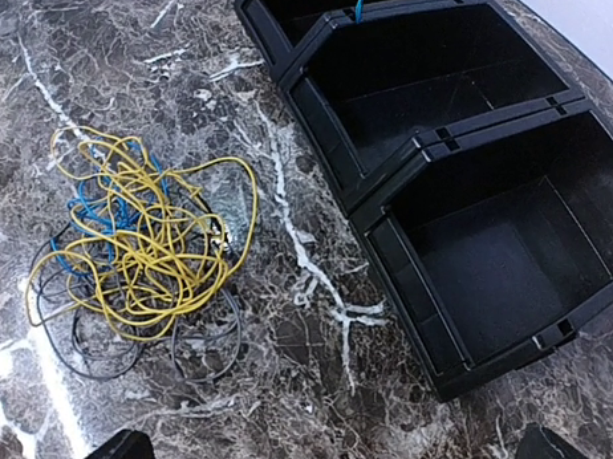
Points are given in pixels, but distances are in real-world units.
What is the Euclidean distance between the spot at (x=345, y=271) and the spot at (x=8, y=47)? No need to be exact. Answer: Roughly 443 millimeters
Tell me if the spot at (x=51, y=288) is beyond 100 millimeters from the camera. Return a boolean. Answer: True
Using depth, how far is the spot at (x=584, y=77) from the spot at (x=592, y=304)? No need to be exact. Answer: Roughly 305 millimeters
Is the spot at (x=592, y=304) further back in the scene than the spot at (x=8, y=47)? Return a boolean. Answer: False
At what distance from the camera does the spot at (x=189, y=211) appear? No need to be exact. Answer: Roughly 306 millimeters
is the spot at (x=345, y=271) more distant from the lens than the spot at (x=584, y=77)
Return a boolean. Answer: False
